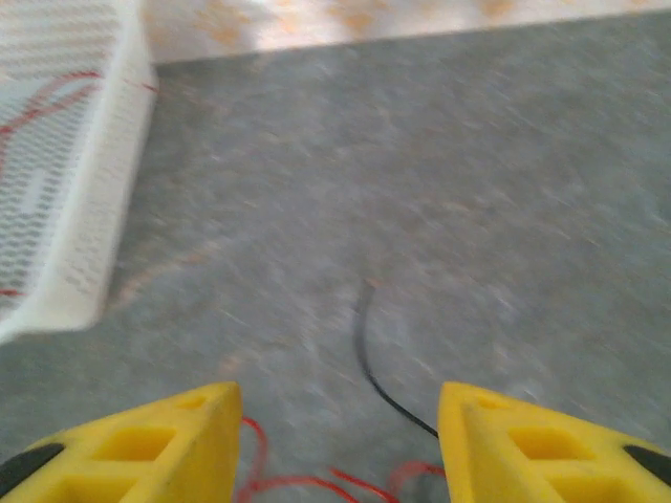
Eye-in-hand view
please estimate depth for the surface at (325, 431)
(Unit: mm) The depth of the surface at (325, 431) is 276 mm.
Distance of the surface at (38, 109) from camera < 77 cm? Yes.
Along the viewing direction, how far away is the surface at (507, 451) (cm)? The z-distance from the camera to the surface at (507, 451) is 6.3 cm.
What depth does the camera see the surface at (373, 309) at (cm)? Relative to the camera, the surface at (373, 309) sits at a depth of 31.1 cm.
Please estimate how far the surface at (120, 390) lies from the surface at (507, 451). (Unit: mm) The actual distance between the surface at (120, 390) and the surface at (507, 451) is close to 315 mm.
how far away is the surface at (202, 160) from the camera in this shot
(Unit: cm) Seen from the camera, the surface at (202, 160) lies at a depth of 39.3 cm.
